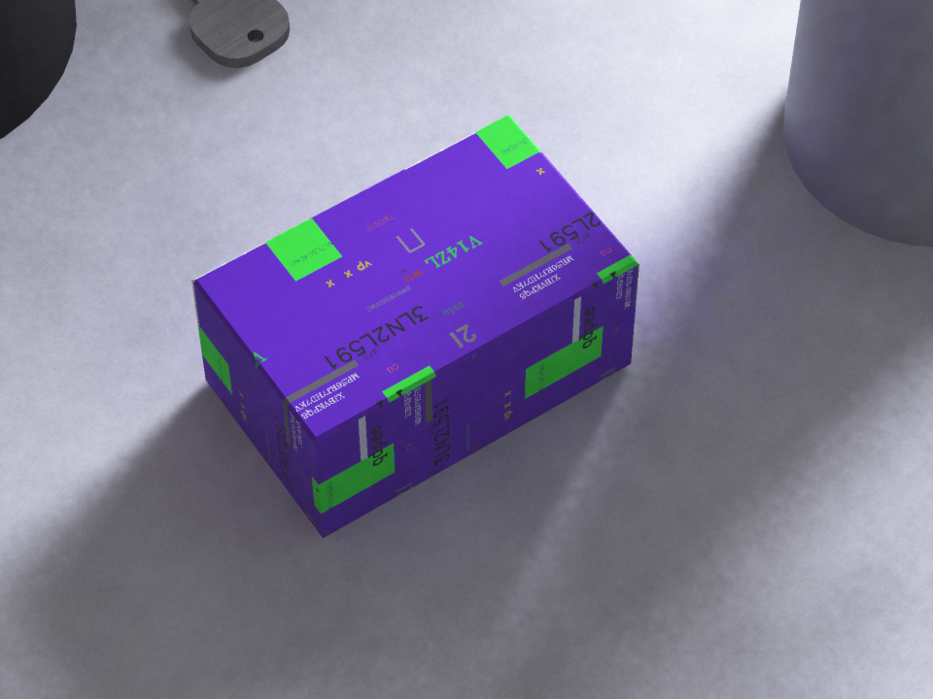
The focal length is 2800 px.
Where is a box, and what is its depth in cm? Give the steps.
Position in the image: (416, 322)
Edge pixels: (236, 421), (598, 216)
Apparent size = √((598 - 236)² + (421 - 216)²) = 416 px
True size ≈ 9.0 cm
Depth = focal length × true size / apparent size = 2800 × 9.0 / 416 = 60.6 cm
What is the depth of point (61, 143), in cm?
65.9
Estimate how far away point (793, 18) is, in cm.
68.0
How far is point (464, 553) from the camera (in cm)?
59.5
